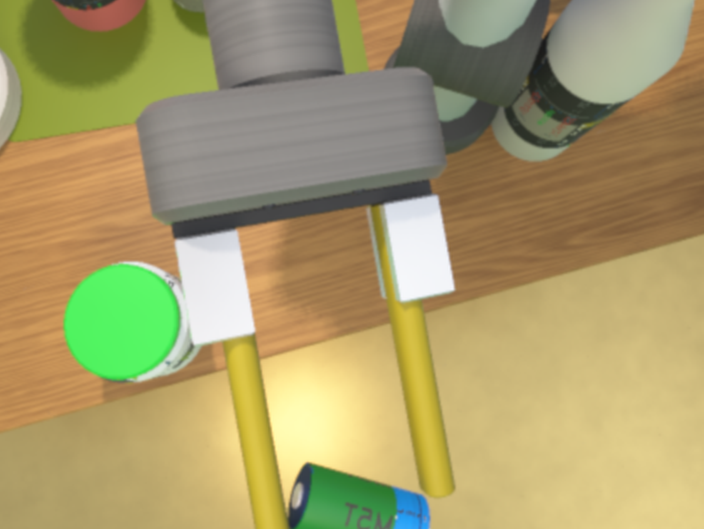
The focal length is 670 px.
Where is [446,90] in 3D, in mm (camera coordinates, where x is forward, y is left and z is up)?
(502, -71, 132)

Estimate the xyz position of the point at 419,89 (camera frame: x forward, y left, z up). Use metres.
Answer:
(0.247, -0.025, 0.066)

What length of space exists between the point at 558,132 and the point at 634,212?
0.440ft

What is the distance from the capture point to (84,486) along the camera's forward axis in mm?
1335

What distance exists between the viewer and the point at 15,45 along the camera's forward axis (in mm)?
588

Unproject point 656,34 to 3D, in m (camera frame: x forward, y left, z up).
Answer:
(0.386, -0.175, 0.133)

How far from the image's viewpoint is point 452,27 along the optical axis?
1.415ft

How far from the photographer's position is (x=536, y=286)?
4.686 ft

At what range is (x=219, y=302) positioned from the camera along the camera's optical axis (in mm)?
242

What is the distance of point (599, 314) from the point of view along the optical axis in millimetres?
1429

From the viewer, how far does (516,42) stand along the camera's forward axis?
435 mm

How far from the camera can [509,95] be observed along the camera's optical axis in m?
0.46

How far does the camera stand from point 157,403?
4.461ft
